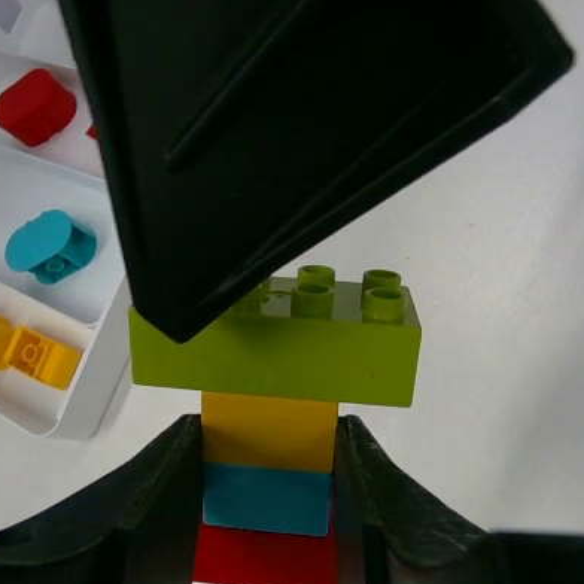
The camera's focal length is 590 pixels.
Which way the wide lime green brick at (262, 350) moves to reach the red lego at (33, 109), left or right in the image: left.
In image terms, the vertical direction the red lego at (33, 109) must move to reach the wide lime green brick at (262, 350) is down.
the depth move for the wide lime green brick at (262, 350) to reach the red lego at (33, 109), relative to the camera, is farther
